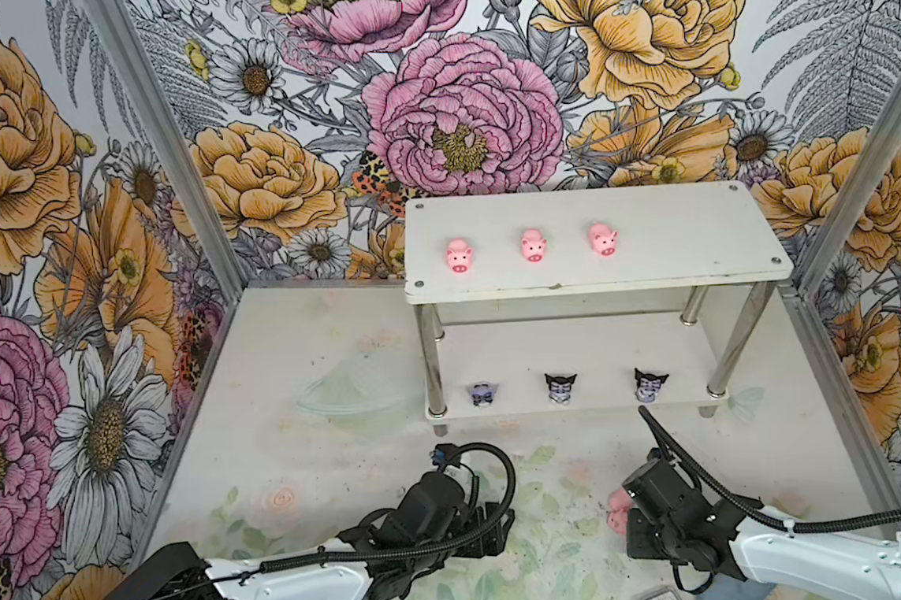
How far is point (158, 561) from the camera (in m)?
0.466
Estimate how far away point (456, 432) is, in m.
1.000
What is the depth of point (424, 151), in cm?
103.4
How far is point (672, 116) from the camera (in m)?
1.002
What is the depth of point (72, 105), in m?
0.790
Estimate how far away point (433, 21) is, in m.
0.879
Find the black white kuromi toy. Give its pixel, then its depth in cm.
(560, 387), 93.7 cm
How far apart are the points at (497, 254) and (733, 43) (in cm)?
51.2
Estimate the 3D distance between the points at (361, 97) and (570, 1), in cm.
35.2
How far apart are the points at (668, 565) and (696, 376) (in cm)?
31.8
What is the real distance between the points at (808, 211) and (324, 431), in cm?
98.7
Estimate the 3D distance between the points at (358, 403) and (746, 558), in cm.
66.7
